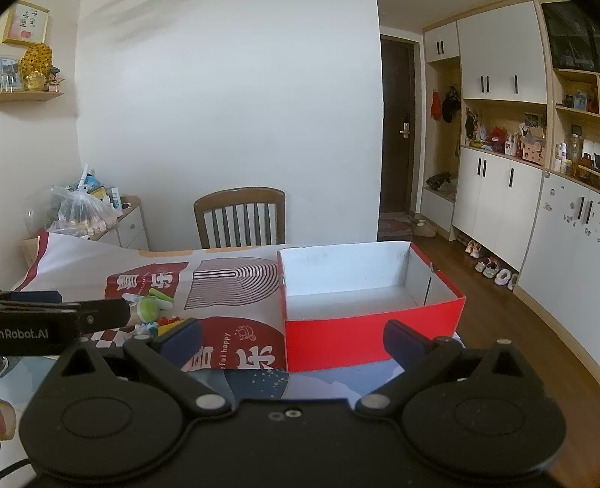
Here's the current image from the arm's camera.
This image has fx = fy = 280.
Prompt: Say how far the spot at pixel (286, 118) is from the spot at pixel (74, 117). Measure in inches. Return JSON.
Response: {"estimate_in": 46.2}

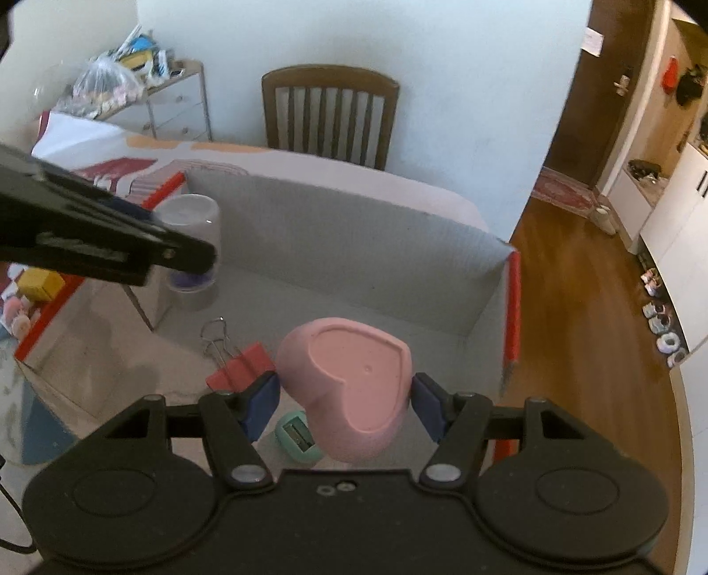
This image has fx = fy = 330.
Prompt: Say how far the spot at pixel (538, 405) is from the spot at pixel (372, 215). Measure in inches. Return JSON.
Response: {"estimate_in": 7.2}

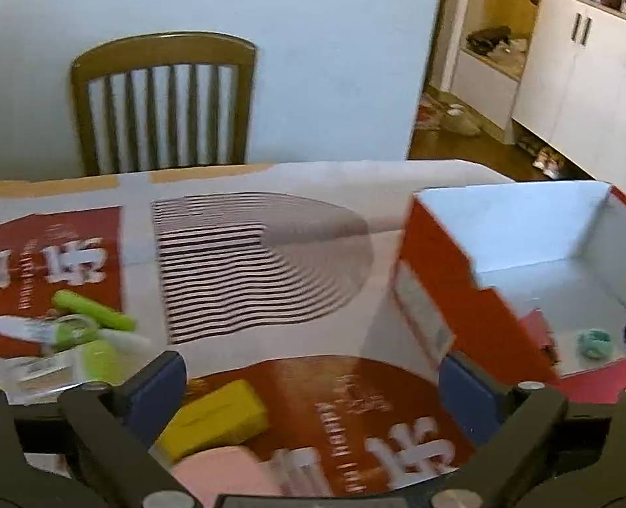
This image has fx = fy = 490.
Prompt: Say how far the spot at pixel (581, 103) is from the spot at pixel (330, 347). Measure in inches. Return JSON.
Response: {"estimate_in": 90.6}

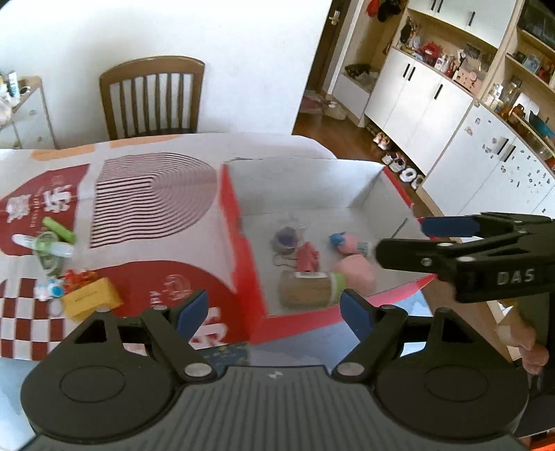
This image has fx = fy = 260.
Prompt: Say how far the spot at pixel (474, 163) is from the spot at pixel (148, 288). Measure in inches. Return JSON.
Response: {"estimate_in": 79.1}

